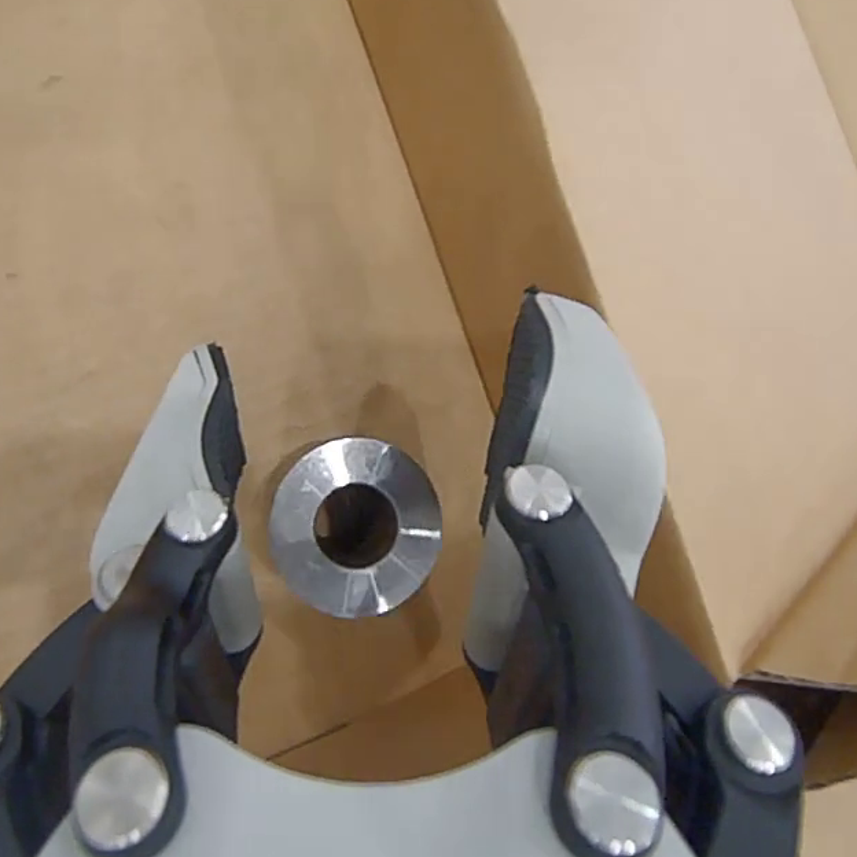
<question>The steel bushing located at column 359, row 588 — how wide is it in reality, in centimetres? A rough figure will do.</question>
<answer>My estimate is 4 cm.</answer>
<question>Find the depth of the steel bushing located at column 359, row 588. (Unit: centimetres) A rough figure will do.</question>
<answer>About 14 cm from the camera.</answer>
